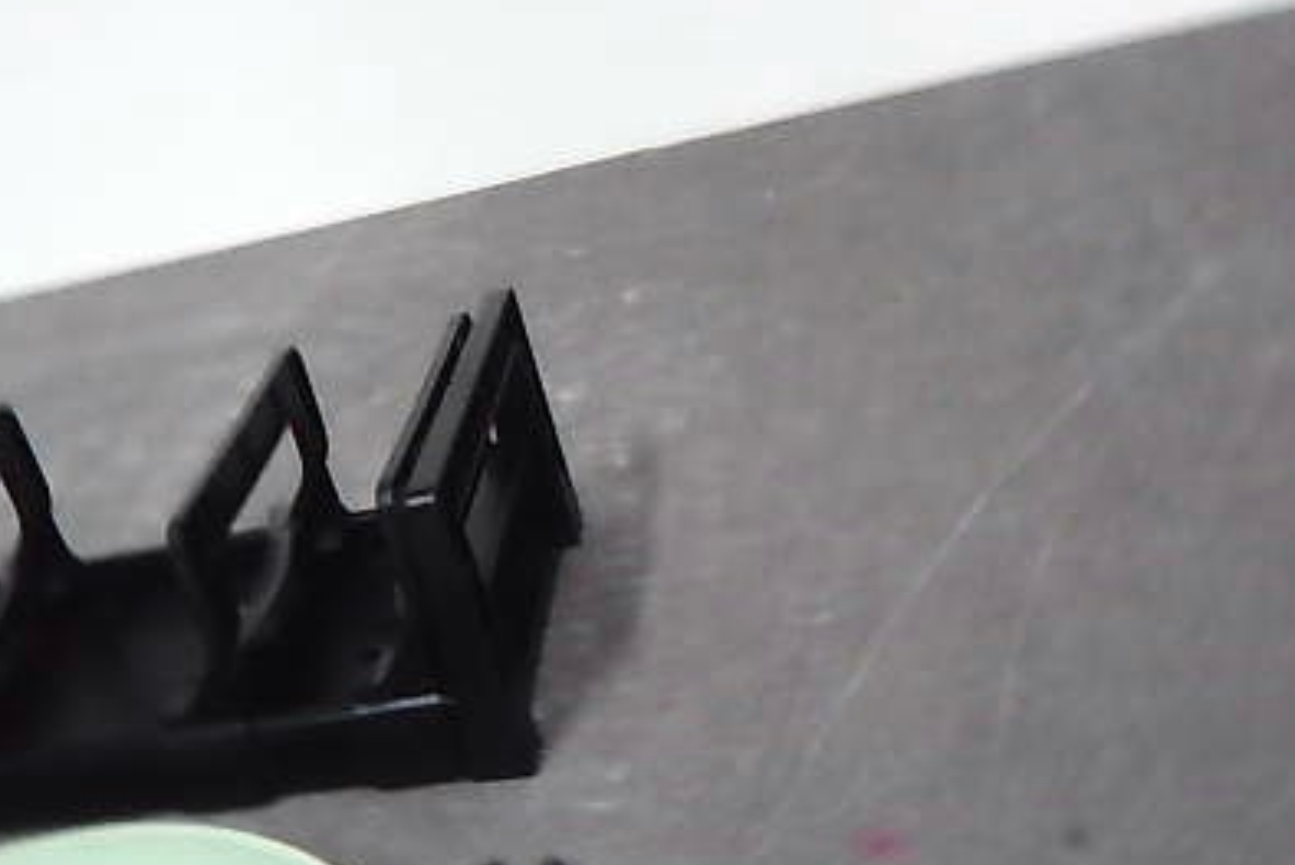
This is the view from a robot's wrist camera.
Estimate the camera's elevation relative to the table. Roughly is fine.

about 22 cm

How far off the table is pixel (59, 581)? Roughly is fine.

about 2 cm

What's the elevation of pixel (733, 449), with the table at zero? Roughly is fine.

about 0 cm

